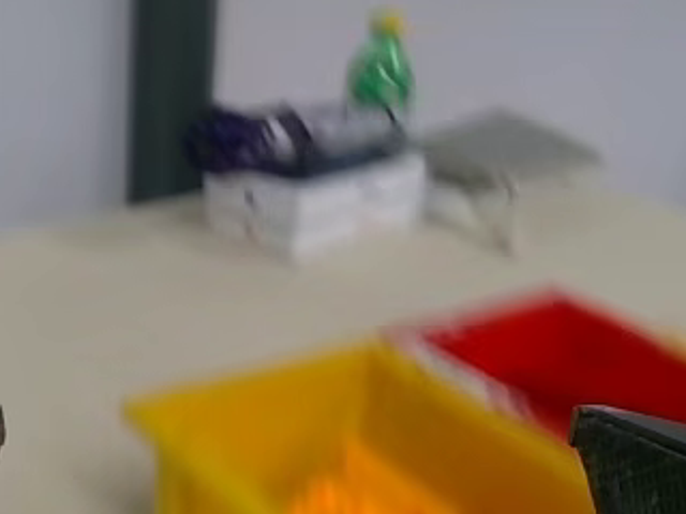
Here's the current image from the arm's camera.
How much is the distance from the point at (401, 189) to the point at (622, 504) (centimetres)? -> Close to 64.8 cm.
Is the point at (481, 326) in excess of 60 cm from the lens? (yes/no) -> no
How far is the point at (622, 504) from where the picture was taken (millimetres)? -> It's 94 mm away.
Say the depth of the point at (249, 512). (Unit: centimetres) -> It's about 23.7 cm away.
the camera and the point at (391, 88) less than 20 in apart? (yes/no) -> no
